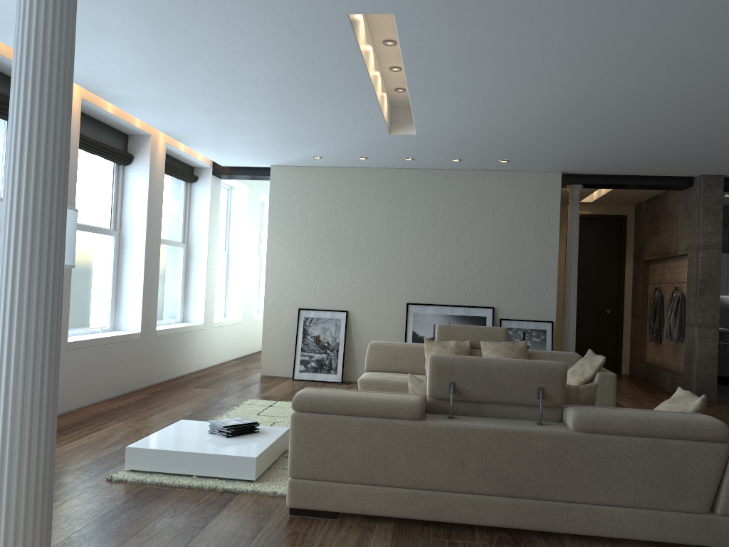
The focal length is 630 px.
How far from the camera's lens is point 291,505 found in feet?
11.8

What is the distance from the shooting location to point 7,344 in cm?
175

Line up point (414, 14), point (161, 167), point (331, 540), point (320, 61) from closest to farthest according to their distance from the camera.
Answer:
1. point (331, 540)
2. point (414, 14)
3. point (320, 61)
4. point (161, 167)

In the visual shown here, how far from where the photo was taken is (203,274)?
9366 mm

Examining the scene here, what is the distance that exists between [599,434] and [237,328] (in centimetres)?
821

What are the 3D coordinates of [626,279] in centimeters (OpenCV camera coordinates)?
(463, 11, 1113)

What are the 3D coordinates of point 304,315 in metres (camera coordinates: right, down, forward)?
(-0.84, 0.59, 8.84)

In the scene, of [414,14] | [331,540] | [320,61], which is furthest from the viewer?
[320,61]

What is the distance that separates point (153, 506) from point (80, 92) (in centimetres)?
412

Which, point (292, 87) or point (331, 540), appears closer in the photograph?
point (331, 540)

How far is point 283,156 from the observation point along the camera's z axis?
831cm

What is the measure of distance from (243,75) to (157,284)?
11.6ft

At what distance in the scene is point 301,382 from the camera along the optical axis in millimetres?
8512

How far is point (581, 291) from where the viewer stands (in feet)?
37.1

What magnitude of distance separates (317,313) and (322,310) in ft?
0.25

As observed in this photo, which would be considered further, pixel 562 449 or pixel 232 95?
pixel 232 95

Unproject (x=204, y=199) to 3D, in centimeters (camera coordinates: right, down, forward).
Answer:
(-238, -111, 940)

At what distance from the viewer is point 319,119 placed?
6379 millimetres

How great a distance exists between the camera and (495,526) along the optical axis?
3447 millimetres

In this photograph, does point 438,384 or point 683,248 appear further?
point 683,248

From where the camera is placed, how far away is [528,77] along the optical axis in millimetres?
4870

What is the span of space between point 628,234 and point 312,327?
6.04 metres

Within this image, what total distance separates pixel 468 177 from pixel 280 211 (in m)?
2.68
